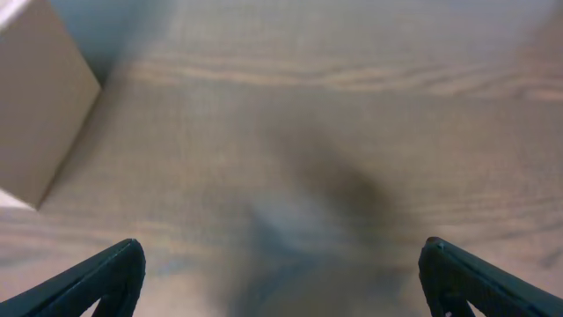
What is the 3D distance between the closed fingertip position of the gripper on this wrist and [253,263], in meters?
0.12

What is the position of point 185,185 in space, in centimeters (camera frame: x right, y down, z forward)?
(-7.7, 2.3, 23.3)

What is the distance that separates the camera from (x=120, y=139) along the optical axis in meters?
0.26

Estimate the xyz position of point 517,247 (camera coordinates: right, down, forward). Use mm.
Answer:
(183, 69, 217)

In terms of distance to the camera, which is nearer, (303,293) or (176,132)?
(303,293)

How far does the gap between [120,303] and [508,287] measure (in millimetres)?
102

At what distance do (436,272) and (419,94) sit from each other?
263mm

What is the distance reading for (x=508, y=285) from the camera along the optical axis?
0.211 feet

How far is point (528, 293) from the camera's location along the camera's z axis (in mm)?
62

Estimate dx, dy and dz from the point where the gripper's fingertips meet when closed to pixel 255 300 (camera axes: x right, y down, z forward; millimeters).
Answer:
(-15, 61, 95)

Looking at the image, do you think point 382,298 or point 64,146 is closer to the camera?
point 382,298

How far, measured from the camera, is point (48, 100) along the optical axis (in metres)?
0.22

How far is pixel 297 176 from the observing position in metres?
0.24

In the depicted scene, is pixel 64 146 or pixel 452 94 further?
pixel 452 94

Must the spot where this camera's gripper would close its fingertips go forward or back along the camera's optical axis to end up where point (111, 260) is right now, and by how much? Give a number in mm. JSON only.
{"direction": "back", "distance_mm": 17}

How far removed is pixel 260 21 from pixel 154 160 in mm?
230

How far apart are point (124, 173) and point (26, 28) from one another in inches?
4.77

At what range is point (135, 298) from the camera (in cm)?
9.2

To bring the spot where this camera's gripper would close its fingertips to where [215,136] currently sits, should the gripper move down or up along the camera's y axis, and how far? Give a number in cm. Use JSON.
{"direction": "up", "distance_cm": 5.3}

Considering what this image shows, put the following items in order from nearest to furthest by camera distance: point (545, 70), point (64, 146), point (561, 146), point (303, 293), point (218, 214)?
point (303, 293) < point (218, 214) < point (64, 146) < point (561, 146) < point (545, 70)

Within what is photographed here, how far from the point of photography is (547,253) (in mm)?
215

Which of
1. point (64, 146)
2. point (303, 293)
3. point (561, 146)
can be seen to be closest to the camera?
point (303, 293)

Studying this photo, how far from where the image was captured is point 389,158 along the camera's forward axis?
25.7cm

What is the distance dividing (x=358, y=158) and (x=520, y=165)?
0.15 metres

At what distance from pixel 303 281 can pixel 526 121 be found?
28.2 centimetres

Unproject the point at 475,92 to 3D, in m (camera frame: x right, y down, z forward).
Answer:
(0.216, -0.071, 0.310)

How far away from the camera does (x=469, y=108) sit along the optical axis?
29.6cm
